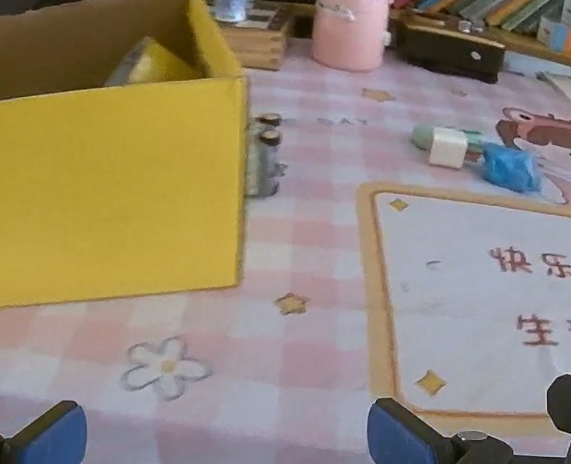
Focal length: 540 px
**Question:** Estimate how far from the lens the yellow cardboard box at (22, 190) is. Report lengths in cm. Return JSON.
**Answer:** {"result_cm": 22.4}

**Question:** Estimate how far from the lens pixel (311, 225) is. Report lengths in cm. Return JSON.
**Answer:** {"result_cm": 34.4}

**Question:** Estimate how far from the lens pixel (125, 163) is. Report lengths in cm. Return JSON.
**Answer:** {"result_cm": 23.0}

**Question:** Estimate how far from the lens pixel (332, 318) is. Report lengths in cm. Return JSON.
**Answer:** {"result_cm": 27.9}

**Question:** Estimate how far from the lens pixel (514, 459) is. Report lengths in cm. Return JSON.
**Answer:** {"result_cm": 8.9}

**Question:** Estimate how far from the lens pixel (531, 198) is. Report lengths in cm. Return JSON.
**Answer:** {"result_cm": 40.4}

